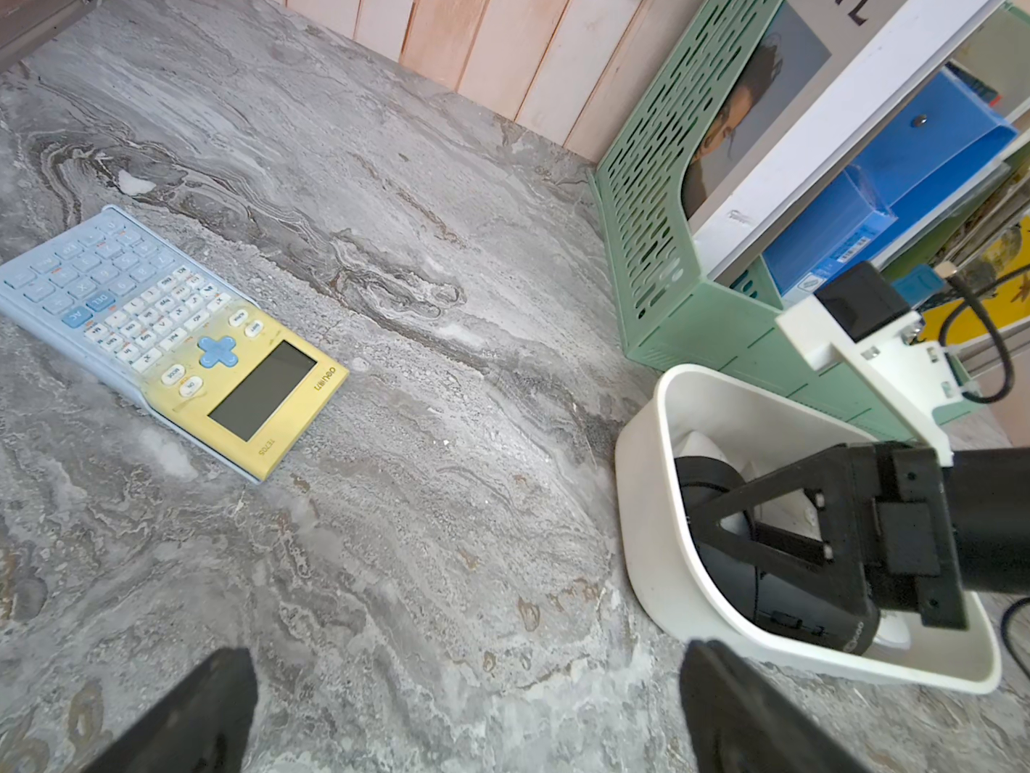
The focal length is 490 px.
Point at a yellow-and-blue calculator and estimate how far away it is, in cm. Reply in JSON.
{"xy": [105, 290], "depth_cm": 24.7}
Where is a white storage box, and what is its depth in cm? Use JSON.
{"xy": [753, 423], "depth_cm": 35.7}
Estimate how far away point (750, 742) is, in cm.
7.3
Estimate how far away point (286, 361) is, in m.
0.267
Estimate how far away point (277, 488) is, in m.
0.246
